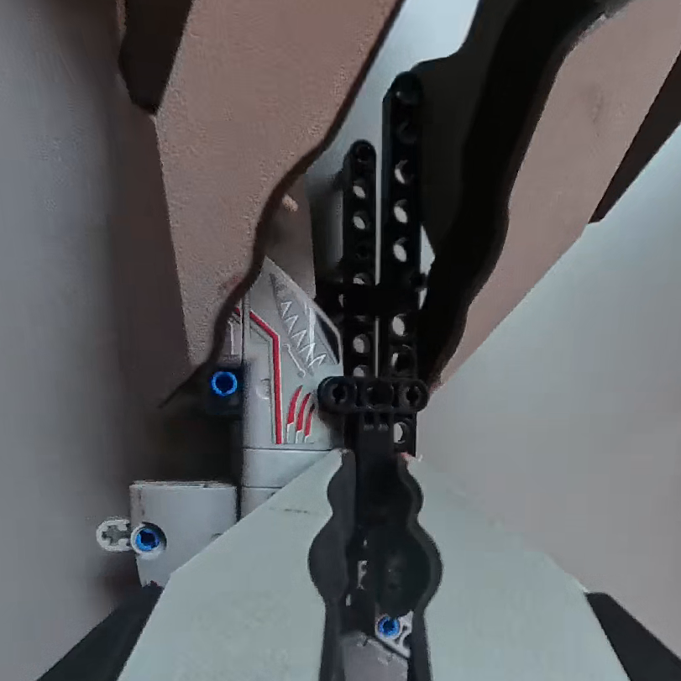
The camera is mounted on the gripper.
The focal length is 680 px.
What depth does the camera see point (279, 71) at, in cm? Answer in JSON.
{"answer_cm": 10.8}
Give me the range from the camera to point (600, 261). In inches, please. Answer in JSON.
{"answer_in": 9.0}
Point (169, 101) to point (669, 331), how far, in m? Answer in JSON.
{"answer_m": 0.188}
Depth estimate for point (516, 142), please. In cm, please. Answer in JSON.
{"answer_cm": 13.0}
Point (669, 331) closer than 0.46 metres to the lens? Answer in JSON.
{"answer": true}
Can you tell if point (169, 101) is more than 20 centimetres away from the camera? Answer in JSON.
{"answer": false}
